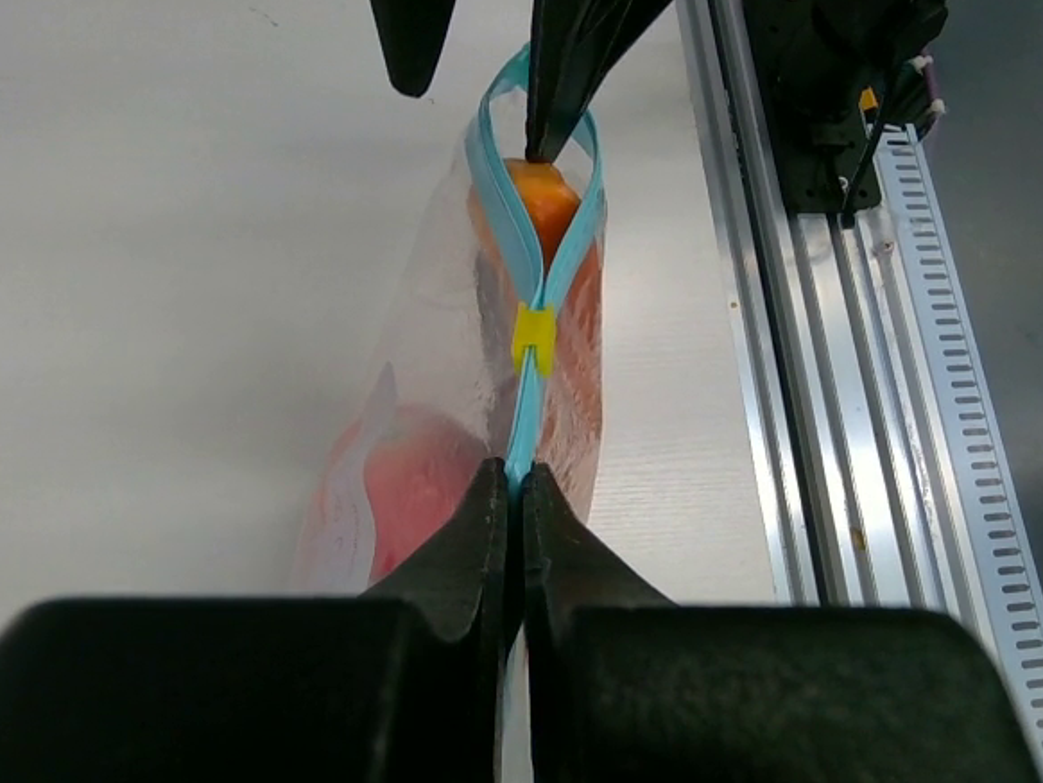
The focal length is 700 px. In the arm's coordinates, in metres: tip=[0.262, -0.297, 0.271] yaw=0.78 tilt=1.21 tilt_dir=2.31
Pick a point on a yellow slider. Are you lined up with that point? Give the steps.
Yellow slider: pixel (533, 335)
Spot straight below the gripper: (522, 482)
Offset right in the picture ≈ 0.001 m
Offset up in the picture ≈ 0.030 m
Picture right, in the arm's axes = (cos(yaw), sin(yaw)) = (cos(0.78), sin(0.78)) = (0.711, 0.703)
Picture up, in the arm's axes = (-sin(yaw), cos(yaw)) = (-0.703, 0.711)
Move = offset right × picture right + offset up × picture up = 0.001 × (0.711, 0.703) + 0.030 × (-0.703, 0.711) = (-0.020, 0.022) m
Goal = tip + move = (0.262, -0.297) + (-0.020, 0.022) = (0.242, -0.275) m
Distance to move = √((-0.020)² + 0.022²) = 0.030 m
Lined up (within 0.02 m)? 0.030 ≥ 0.02, so no
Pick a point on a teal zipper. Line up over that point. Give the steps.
Teal zipper: pixel (525, 404)
Spot straight below the gripper: (522, 482)
Offset right in the picture ≈ -0.001 m
Offset up in the picture ≈ 0.013 m
Picture right, in the arm's axes = (cos(yaw), sin(yaw)) = (cos(0.78), sin(0.78)) = (0.711, 0.703)
Picture up, in the arm's axes = (-sin(yaw), cos(yaw)) = (-0.703, 0.711)
Move = offset right × picture right + offset up × picture up = -0.001 × (0.711, 0.703) + 0.013 × (-0.703, 0.711) = (-0.010, 0.009) m
Goal = tip + move = (0.262, -0.297) + (-0.010, 0.009) = (0.252, -0.288) m
Distance to move = √((-0.010)² + 0.009²) = 0.013 m
Lined up already (within 0.02 m)? 0.013 < 0.02, so yes
